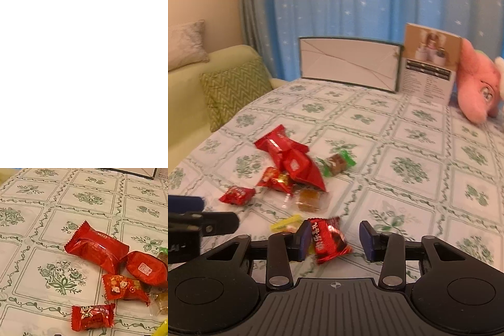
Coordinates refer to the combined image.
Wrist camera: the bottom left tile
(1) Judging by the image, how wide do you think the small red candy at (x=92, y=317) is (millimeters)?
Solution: 21 millimeters.
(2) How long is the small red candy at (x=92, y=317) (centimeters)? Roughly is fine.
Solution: 4 centimeters.
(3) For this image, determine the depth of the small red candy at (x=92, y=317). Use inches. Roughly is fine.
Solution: 8 inches.
